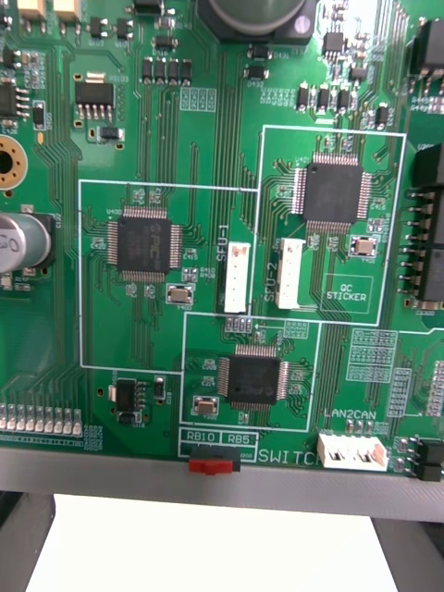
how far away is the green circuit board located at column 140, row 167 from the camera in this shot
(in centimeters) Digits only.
6.4
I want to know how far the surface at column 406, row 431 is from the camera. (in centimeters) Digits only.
7.3
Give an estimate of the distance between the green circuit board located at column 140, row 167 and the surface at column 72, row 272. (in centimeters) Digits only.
2.3
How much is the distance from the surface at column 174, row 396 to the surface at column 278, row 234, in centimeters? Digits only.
3.8
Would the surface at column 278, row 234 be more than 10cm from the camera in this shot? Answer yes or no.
no
